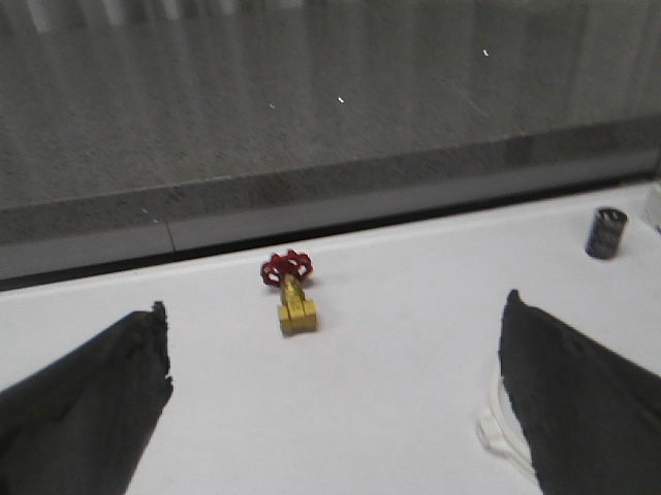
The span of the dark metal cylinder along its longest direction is 5 centimetres.
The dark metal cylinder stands 5 centimetres high.
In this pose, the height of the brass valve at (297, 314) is 3 centimetres.
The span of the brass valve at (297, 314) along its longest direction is 5 centimetres.
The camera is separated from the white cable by 36 centimetres.
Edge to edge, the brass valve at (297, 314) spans 3 centimetres.
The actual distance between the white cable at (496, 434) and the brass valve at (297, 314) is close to 19 centimetres.
